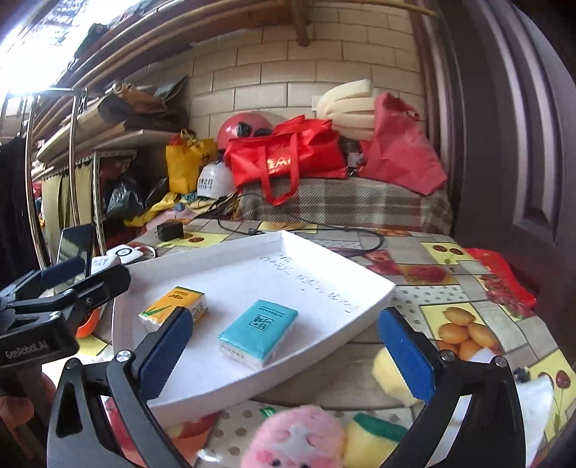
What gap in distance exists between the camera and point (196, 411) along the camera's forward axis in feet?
0.395

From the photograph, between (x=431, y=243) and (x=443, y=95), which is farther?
(x=443, y=95)

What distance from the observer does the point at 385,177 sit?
62.5cm

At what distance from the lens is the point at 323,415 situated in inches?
4.22

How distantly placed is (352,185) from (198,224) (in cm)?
48.2

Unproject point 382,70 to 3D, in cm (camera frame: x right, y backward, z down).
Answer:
(46.5, -74.3, -83.3)

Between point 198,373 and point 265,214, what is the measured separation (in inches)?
24.46

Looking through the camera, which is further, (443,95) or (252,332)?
(443,95)

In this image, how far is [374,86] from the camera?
78.6 centimetres

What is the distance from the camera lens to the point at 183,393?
0.472 ft

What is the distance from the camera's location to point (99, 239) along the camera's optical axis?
2.611 ft

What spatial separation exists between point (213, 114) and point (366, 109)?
76.6 centimetres

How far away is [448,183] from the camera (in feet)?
2.059

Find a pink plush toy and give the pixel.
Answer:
(292, 437)

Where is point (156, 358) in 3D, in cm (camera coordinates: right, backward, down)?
(-4.9, -6.5, 4.3)

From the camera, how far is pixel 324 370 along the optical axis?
181mm

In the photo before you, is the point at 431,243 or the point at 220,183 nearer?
the point at 431,243

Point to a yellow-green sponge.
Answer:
(374, 434)

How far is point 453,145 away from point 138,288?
0.971 metres
